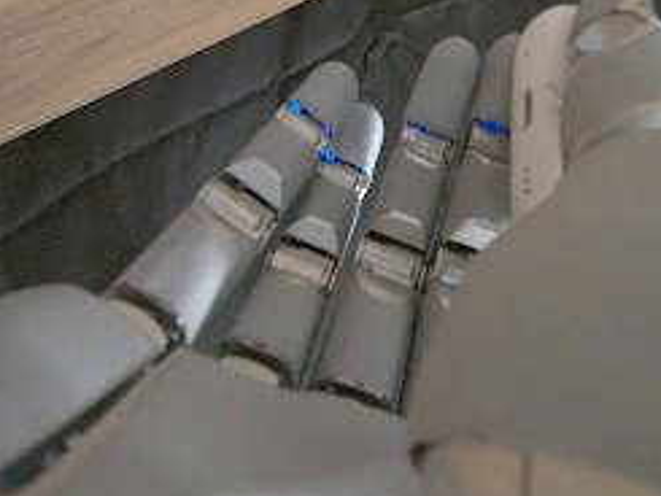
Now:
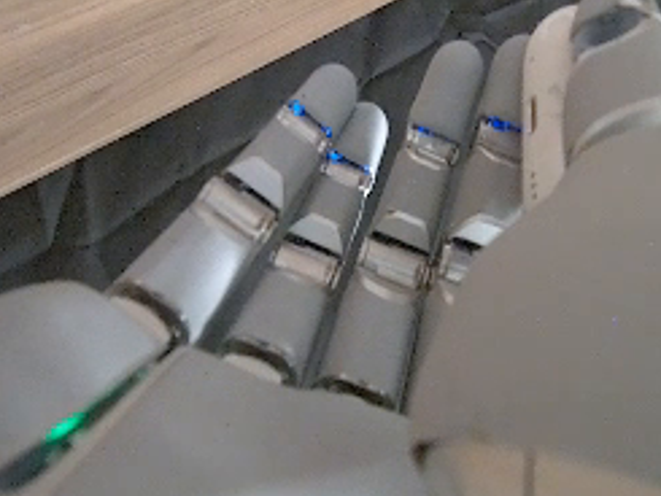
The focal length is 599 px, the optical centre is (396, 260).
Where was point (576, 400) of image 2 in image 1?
moved
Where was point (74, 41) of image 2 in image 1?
out of view
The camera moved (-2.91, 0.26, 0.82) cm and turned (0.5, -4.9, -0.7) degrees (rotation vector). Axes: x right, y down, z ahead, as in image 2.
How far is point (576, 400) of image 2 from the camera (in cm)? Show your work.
Match in image 1: it moved, so can't triangulate
Depth by eye ≈ 5.8 cm
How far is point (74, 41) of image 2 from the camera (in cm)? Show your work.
Match in image 1: out of view, so can't triangulate
Depth by eye ≈ 34.7 cm
